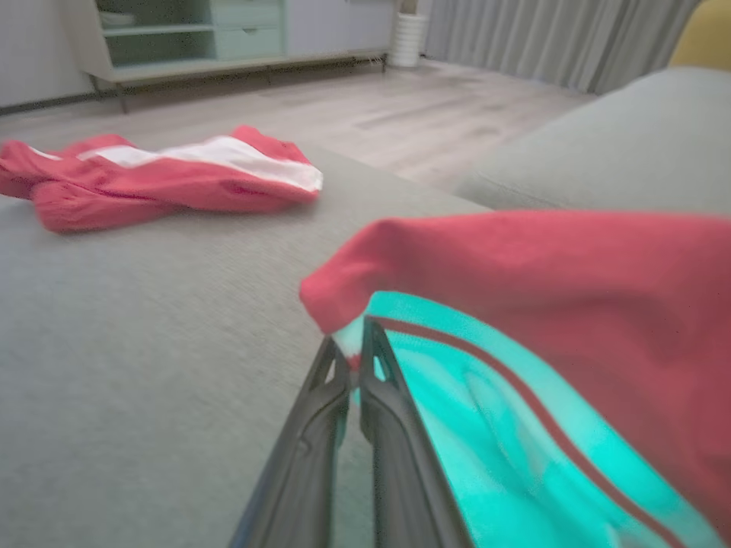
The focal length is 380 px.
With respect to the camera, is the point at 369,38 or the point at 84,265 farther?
the point at 369,38

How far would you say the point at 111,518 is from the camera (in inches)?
4.89

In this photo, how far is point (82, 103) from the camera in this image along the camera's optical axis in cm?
186.1

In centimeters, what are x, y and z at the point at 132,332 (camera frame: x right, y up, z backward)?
(-12.5, -3.1, -19.3)

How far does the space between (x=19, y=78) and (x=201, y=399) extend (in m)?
2.285

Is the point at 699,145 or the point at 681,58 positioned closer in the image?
the point at 699,145

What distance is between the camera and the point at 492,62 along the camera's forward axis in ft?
11.407

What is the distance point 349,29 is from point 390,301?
285.8 centimetres

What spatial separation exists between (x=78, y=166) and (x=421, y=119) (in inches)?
76.07

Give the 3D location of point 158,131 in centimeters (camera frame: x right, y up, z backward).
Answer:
(-87.4, 60.1, -158.1)

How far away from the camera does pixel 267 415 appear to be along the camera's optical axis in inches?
6.16

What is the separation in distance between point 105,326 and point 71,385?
0.037m

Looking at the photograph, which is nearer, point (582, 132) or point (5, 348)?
point (5, 348)

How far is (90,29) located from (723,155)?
7.022 ft

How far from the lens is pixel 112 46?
1709 millimetres

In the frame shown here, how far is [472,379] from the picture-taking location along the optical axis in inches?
4.95

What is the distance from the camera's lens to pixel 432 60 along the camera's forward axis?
12.240ft

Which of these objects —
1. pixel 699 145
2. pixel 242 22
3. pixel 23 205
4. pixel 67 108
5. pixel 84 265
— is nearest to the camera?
pixel 84 265

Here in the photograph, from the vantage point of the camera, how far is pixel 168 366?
17.6 cm

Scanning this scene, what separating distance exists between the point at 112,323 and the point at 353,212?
0.190m

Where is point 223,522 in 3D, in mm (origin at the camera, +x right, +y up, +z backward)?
(-51, -88, -124)

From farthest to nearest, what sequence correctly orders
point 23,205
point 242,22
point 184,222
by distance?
point 242,22, point 23,205, point 184,222

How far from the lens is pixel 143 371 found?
6.84 inches
